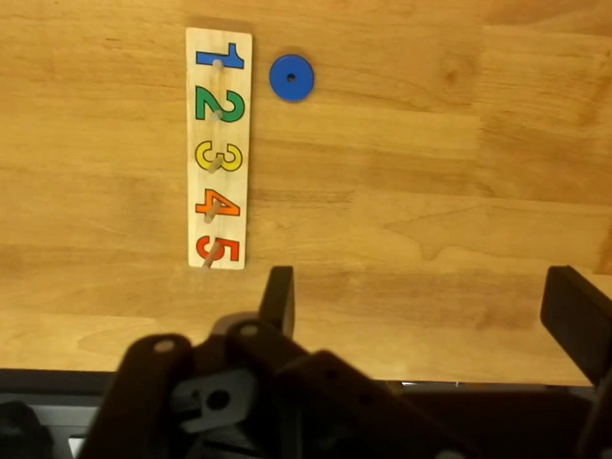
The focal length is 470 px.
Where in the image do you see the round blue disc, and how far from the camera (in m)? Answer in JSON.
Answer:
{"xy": [292, 90], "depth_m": 0.414}

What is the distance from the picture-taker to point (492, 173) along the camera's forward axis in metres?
0.440

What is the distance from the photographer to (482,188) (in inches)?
17.53

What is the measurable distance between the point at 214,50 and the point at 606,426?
1.306 feet

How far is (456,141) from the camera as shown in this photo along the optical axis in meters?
0.429

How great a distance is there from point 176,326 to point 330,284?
0.565 feet

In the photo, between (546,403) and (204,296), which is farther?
(204,296)

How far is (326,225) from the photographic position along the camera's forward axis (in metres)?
0.464

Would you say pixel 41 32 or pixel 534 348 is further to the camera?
pixel 534 348

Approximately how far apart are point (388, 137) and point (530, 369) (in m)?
0.323

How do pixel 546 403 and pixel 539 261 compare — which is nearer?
pixel 546 403

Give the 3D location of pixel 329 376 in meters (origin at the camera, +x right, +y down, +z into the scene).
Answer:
(0.005, 0.028, 0.089)

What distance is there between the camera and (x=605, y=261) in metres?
0.471

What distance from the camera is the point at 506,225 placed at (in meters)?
0.459

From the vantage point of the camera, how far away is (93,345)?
0.524m

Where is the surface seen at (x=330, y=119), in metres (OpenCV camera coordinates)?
(0.023, -0.100, 0.425)

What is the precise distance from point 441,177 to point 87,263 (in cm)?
36.1

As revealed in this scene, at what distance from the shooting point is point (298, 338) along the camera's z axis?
0.514 m
